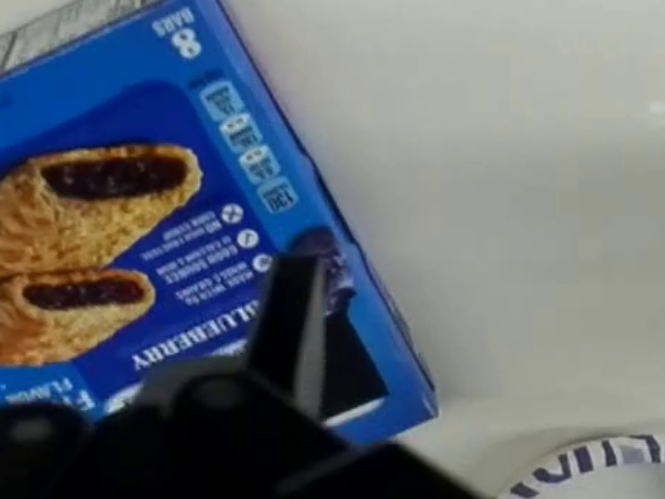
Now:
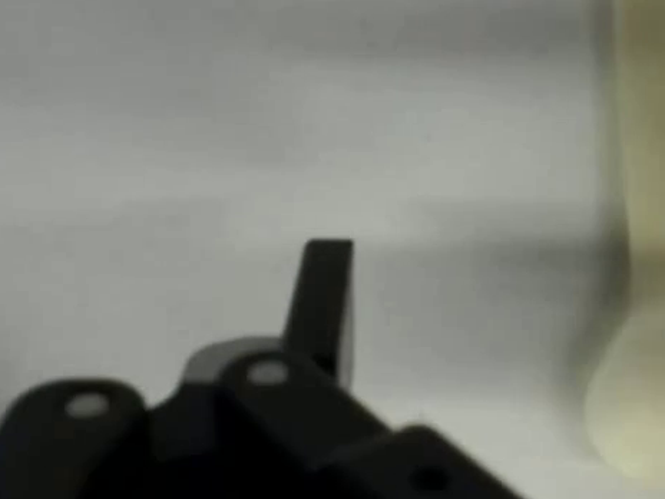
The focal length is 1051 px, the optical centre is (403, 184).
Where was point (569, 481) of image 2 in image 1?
out of view
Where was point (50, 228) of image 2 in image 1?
[514, 227]
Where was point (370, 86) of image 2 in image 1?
out of view
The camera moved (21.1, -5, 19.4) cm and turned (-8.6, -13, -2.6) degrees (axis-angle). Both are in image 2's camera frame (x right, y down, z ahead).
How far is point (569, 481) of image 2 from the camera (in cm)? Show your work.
Match in image 1: out of view, so can't triangulate
Estimated depth ≈ 25.6 cm
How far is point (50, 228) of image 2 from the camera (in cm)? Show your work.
Match in image 1: (514, 227)
Lens distortion: small
Without the rotation = (514, 227) rotated by (8.6, 13, 2.6) degrees = (769, 77)
Shift in x = 769 − 50 = 719 px
Pixels from centre = 769 − 403 = 366 px
Depth = (focal length × move right − pixels from centre × move ahead) ÷ shift = (1051 × 21.1 − 366 × 19.4) ÷ 719 = (22176.1 − 7100.4) ÷ 719 = 15075.7 ÷ 719 = 21.0 cm
